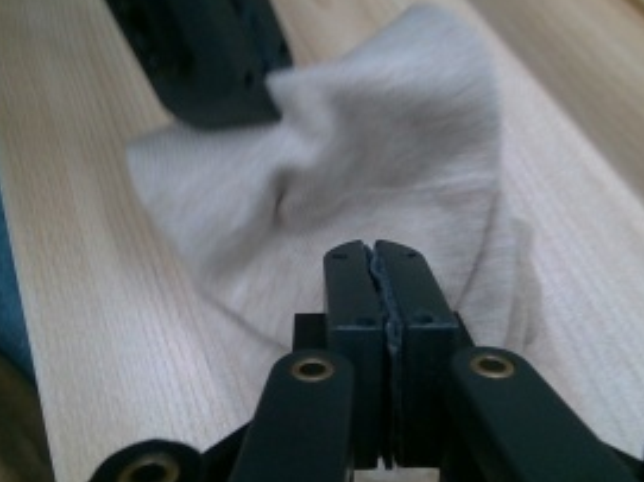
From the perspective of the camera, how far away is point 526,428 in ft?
0.173

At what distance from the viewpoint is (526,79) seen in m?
0.161

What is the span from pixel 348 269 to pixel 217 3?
0.052 metres

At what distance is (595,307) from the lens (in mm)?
129

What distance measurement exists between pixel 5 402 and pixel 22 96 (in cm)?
11.4

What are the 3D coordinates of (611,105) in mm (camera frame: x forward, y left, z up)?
(154, -87, 41)

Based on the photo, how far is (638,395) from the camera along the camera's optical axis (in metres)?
0.119

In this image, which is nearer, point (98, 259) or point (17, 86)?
point (98, 259)

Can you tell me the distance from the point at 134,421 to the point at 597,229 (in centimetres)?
13.1

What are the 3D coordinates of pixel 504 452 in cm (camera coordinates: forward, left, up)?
(5.0, -1.8, -2.1)

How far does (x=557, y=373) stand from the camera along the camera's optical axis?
0.123 metres

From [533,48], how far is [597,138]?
0.039m

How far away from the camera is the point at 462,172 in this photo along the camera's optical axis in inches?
3.95

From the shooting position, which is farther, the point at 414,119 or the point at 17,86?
the point at 17,86

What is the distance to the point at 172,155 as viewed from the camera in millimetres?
116

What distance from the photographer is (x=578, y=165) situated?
0.481 ft

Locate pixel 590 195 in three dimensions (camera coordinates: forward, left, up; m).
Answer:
(0.142, -0.074, 0.012)

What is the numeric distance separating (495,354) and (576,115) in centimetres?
11.7

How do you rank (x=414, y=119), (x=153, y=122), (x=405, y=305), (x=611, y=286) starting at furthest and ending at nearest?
(x=153, y=122), (x=611, y=286), (x=414, y=119), (x=405, y=305)

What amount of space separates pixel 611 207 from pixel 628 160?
1.7 centimetres

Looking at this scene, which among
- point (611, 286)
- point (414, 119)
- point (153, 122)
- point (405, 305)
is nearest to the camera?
point (405, 305)

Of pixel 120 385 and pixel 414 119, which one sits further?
pixel 120 385

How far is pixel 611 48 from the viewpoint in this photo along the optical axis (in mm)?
163
